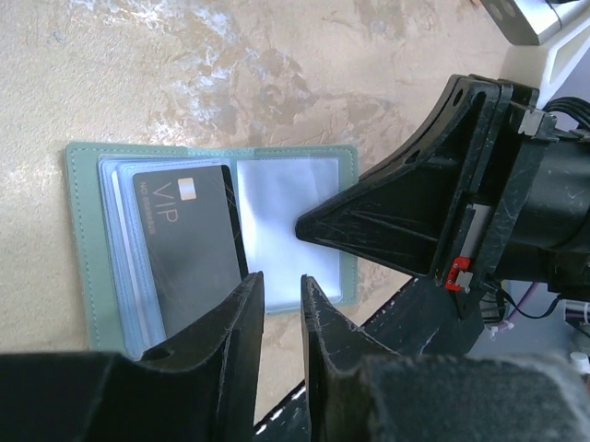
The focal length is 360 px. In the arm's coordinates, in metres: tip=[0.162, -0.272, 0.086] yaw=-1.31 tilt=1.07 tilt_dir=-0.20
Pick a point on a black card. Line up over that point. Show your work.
Black card: at (187, 204)
Spot straight below the gripper: (211, 274)
Gap right in the picture ≈ -0.015 m
Gap up in the picture ≈ 0.038 m
Picture right, in the arm's axes = (cos(yaw), sin(yaw)) = (cos(-1.31), sin(-1.31)) = (0.258, -0.966)
Picture up, in the arm's axes = (-sin(yaw), cos(yaw)) = (0.966, 0.258)
Move = gap right * picture right + gap up * picture up = -0.015 * (0.258, -0.966) + 0.038 * (0.966, 0.258) = (0.033, 0.024) m
New position = tip + move = (0.162, -0.272) + (0.033, 0.024) = (0.195, -0.248) m
Length of the move = sqrt(0.033^2 + 0.024^2) = 0.041 m
Lined up to begin with (within 0.02 m)? 0.041 >= 0.02, so no
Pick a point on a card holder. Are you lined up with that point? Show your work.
Card holder: at (271, 179)
Spot straight below the gripper: (211, 274)
Gap right in the picture ≈ 0.031 m
Gap up in the picture ≈ 0.056 m
Picture right, in the arm's axes = (cos(yaw), sin(yaw)) = (cos(-1.31), sin(-1.31)) = (0.258, -0.966)
Picture up, in the arm's axes = (-sin(yaw), cos(yaw)) = (0.966, 0.258)
Move = gap right * picture right + gap up * picture up = 0.031 * (0.258, -0.966) + 0.056 * (0.966, 0.258) = (0.062, -0.015) m
New position = tip + move = (0.162, -0.272) + (0.062, -0.015) = (0.224, -0.287) m
Length of the move = sqrt(0.062^2 + (-0.015)^2) = 0.064 m
Lined up (within 0.02 m)? 0.064 >= 0.02, so no
